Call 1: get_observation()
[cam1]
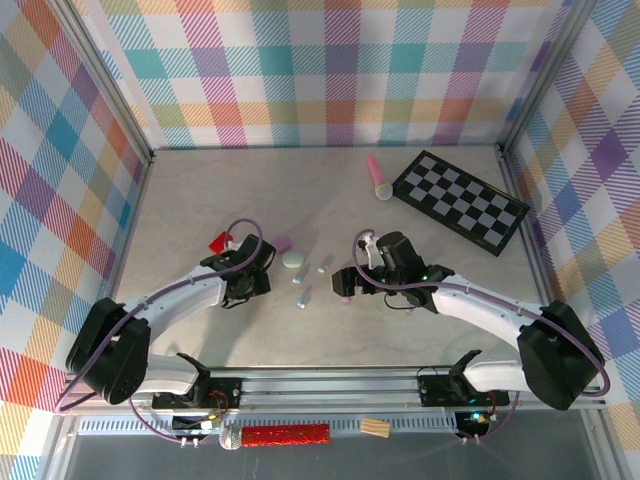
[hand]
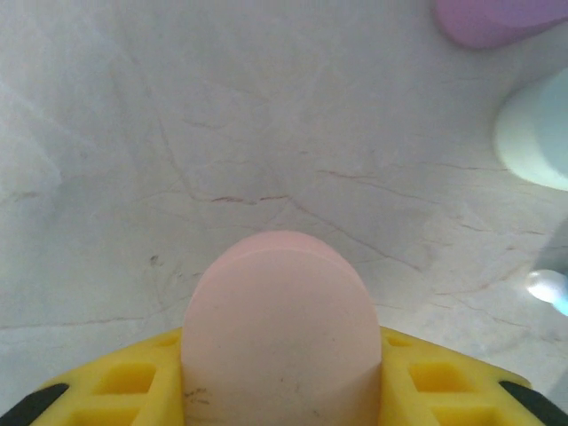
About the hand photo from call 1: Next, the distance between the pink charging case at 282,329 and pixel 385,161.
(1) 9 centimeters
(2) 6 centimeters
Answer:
1
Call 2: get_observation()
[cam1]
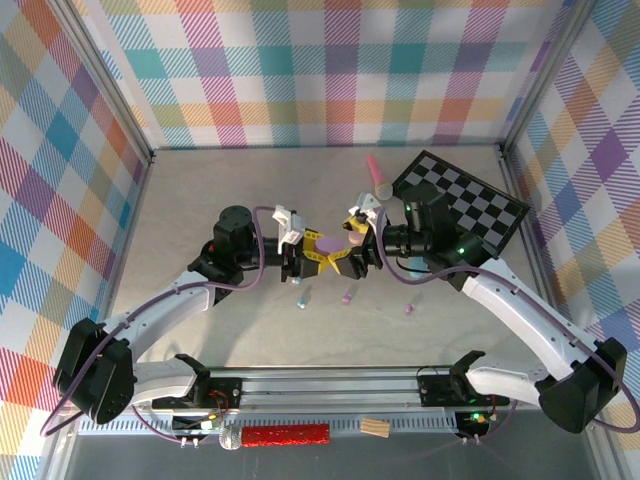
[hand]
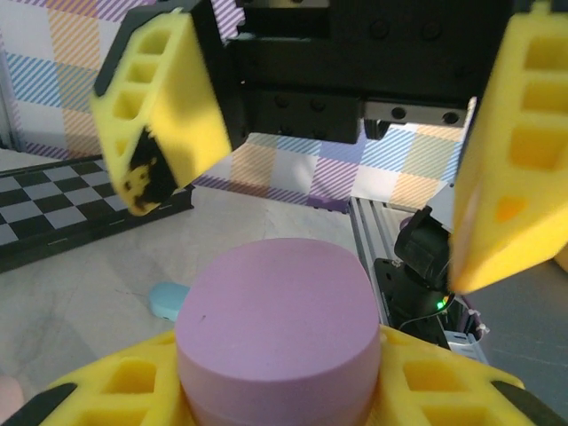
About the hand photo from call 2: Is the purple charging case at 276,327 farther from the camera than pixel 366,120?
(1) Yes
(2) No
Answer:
2
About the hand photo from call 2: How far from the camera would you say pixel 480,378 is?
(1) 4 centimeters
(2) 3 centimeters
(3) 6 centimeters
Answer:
3
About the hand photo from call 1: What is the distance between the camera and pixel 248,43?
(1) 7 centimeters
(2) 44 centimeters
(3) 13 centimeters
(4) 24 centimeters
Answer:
3
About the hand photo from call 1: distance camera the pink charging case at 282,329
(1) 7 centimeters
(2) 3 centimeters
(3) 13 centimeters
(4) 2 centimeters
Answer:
1
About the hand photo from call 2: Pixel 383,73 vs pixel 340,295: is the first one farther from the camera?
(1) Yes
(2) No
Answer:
1
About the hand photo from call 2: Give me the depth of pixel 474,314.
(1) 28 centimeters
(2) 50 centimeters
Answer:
2
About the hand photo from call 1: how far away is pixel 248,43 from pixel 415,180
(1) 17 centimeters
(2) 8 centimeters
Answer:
2
